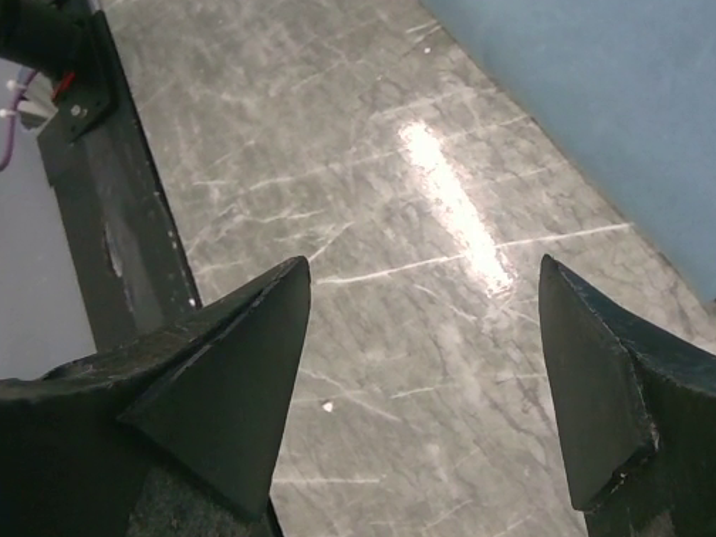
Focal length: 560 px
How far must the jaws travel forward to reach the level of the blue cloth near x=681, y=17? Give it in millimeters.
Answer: The axial distance from the jaws to the blue cloth near x=681, y=17 is 186 millimeters.
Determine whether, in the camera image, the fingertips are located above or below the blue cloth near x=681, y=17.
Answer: In the camera image, the fingertips are below the blue cloth near x=681, y=17.
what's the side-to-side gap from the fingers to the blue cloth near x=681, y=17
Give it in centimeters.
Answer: Measured left/right from the fingertips, the blue cloth near x=681, y=17 sits 13.2 centimeters to the right.
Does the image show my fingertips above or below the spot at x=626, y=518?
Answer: In the image, the fingertips are above the spot at x=626, y=518.
